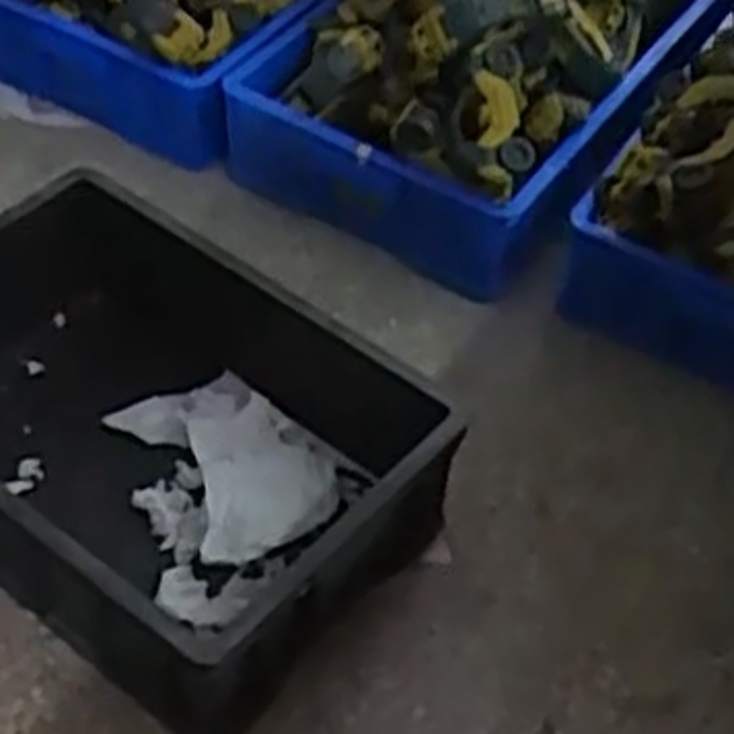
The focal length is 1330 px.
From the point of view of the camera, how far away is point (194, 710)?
118.0 cm

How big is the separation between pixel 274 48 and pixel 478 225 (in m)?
0.37

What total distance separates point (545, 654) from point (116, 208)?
63.8cm

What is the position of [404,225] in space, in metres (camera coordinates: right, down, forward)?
(0.045, -0.173, 1.636)

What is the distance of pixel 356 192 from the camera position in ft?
5.30

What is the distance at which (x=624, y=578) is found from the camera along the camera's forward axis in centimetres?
131.5

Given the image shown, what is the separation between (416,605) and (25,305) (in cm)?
53.9

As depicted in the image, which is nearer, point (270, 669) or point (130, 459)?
point (270, 669)

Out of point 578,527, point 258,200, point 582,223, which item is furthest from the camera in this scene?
point 258,200

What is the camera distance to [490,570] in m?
1.31

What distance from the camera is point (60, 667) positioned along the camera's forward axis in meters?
1.20

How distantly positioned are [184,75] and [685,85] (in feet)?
2.04

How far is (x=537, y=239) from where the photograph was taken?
168.5 centimetres

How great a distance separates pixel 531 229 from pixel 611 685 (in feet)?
2.13

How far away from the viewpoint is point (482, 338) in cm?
153.2

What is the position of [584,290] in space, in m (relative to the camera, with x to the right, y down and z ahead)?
(0.248, -0.086, 1.525)

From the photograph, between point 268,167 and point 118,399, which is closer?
point 118,399

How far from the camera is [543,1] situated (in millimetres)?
1592

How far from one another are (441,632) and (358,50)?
2.452 ft

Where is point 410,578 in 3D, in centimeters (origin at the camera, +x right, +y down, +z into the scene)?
(4.2, 20.5, 128.9)

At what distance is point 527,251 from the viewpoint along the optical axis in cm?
167.4

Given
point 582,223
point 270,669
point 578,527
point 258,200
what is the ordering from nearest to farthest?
point 270,669 < point 578,527 < point 582,223 < point 258,200

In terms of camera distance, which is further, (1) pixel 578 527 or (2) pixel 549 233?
(2) pixel 549 233
